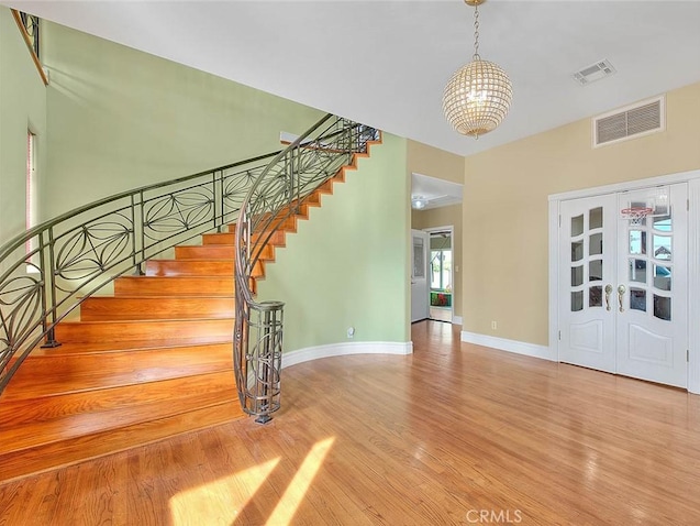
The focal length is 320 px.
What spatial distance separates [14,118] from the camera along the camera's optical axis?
265 cm

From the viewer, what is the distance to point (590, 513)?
5.44ft

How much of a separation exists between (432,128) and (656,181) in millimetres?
2523

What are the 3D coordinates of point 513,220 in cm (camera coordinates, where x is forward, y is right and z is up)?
(479, 244, 63)

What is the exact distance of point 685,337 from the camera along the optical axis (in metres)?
3.29

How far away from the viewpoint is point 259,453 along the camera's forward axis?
221 centimetres

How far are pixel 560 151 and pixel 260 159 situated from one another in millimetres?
4196

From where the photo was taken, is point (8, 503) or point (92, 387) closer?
point (8, 503)

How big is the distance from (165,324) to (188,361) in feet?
1.61

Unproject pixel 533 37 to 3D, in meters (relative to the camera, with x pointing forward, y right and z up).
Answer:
(2.54, 1.45, 1.78)

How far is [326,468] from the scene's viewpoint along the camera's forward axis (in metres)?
2.05

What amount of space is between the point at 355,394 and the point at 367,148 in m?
3.42

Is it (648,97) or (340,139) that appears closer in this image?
(648,97)

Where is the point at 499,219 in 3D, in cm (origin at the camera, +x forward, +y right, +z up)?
(498, 232, 67)

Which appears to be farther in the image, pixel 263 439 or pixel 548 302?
pixel 548 302

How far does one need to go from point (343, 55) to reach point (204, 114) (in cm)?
289

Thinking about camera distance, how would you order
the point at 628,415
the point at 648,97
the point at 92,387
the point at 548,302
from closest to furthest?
1. the point at 92,387
2. the point at 628,415
3. the point at 648,97
4. the point at 548,302

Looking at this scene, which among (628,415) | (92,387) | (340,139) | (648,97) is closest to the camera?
(92,387)

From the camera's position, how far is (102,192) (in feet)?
13.0

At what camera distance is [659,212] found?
3.46 m

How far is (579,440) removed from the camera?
7.66 ft

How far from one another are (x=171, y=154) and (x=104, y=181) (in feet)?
2.90

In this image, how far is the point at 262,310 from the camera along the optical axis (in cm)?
255
